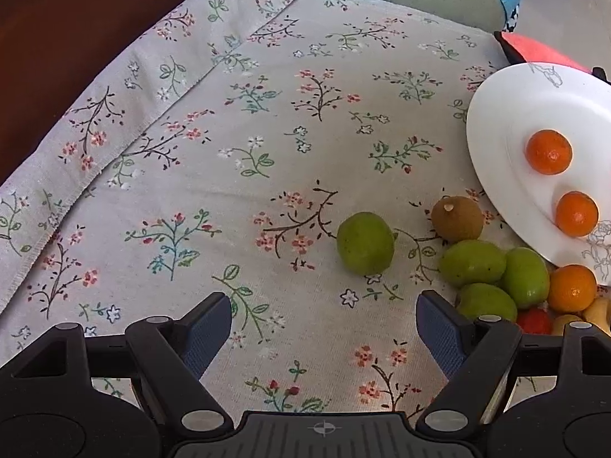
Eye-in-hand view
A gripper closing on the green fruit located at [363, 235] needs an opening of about 0.030 m.
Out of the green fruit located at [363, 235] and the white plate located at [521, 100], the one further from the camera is the white plate.
